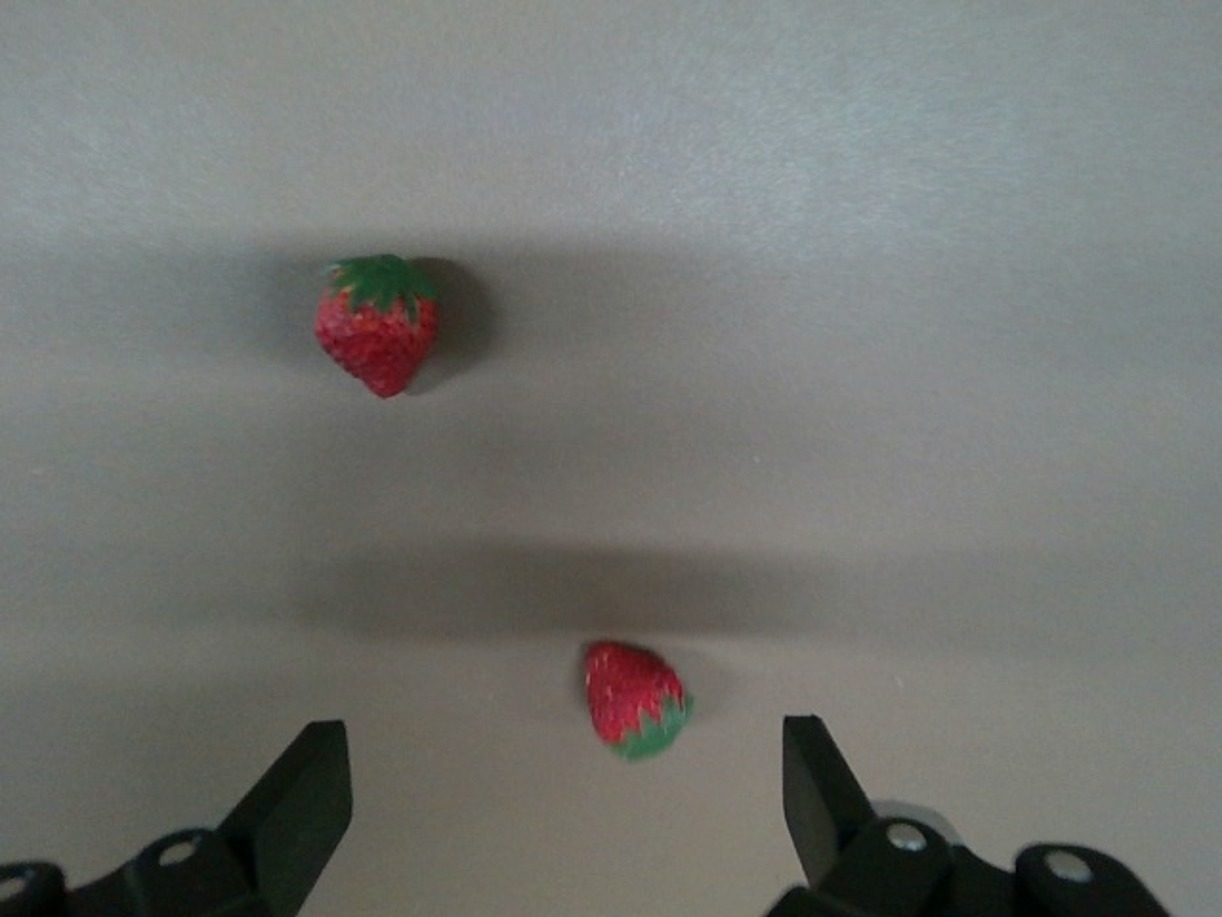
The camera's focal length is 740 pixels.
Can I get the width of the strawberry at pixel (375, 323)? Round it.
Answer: Best guess: 3cm.
